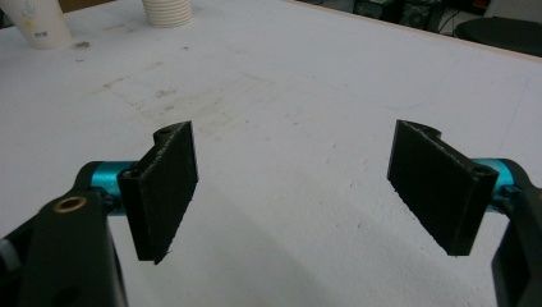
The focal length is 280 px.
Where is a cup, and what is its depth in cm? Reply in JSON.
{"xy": [168, 13], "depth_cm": 42.8}
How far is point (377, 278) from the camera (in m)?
0.153
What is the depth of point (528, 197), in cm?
6.9
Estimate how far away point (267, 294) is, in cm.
14.9
